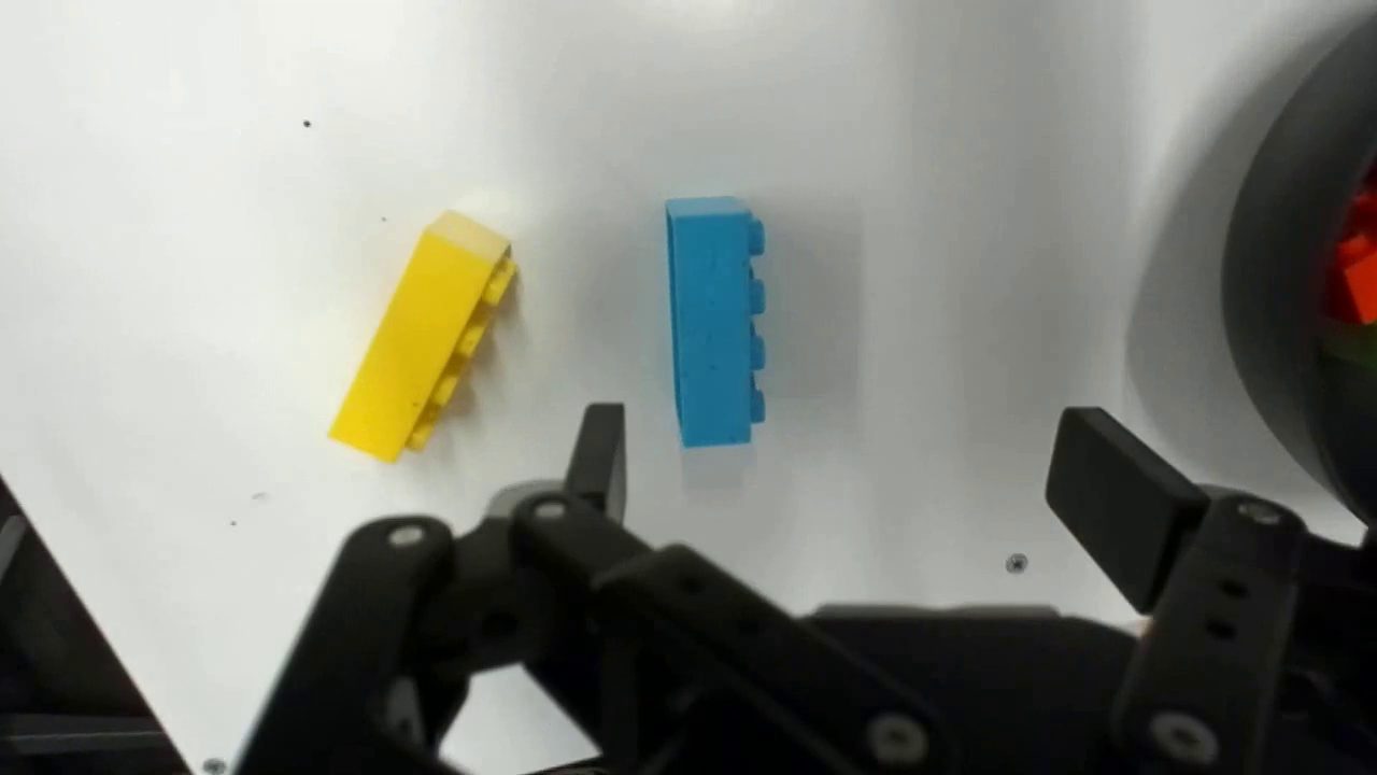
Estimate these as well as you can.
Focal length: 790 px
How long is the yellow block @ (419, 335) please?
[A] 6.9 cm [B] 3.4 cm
A
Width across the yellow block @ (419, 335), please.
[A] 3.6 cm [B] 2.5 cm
B
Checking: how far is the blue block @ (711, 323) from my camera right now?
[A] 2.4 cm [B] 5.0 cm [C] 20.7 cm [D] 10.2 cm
C
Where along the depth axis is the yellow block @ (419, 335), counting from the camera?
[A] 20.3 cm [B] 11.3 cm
A
